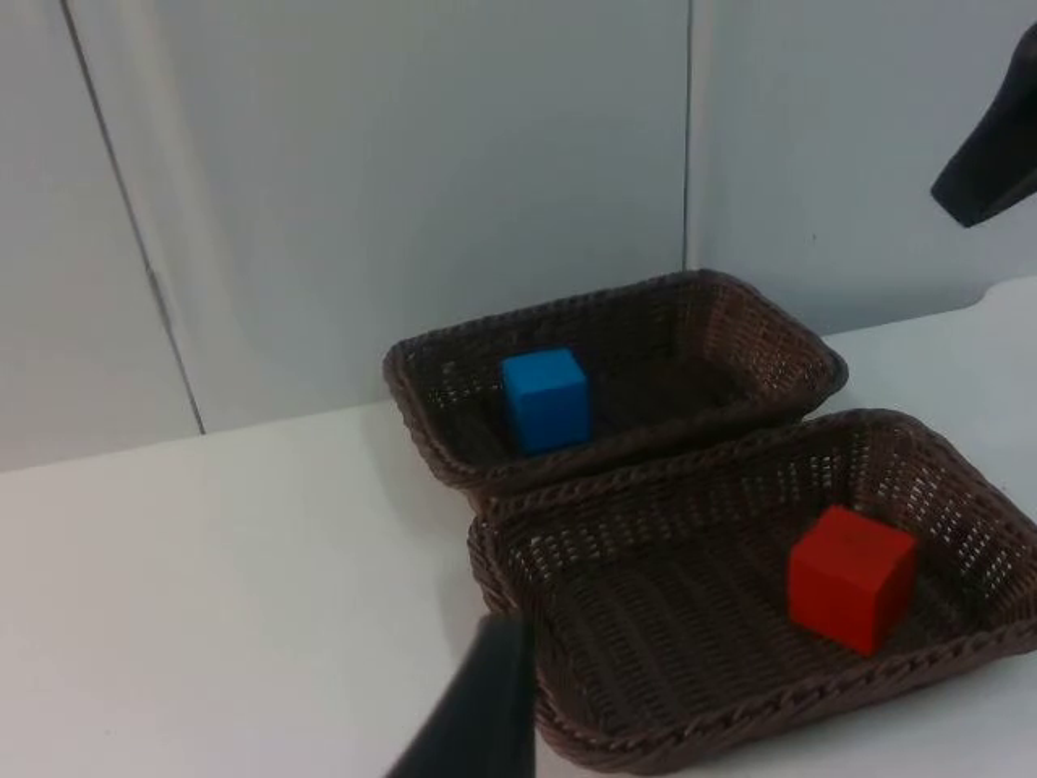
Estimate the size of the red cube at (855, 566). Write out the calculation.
Physical size ≈ 6.7 cm
Edge pixels: (824, 634), (876, 522)
Apparent size = √((876 − 824)² + (634 − 522)²) = 123 px
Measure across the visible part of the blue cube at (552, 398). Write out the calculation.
Physical size ≈ 5.4 cm
Edge pixels: (510, 407), (588, 392)
Apparent size = √((588 − 510)² + (407 − 392)²) = 79 px
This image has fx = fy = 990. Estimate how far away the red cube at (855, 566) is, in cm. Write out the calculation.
Distance from the camera = focal length × physical size / apparent size = 990 × 6.7 / 123 = 53.9 cm
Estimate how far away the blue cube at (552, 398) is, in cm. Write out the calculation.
Distance from the camera = focal length × physical size / apparent size = 990 × 5.4 / 79 = 67.7 cm
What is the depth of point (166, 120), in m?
0.65
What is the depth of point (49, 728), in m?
0.56
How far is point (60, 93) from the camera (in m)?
0.62
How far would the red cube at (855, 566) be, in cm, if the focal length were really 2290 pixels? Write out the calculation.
Distance from the camera = focal length × physical size / apparent size = 2290 × 6.7 / 123 = 124.7 cm
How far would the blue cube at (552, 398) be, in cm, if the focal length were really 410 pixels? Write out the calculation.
Distance from the camera = focal length × physical size / apparent size = 410 × 5.4 / 79 = 28.0 cm
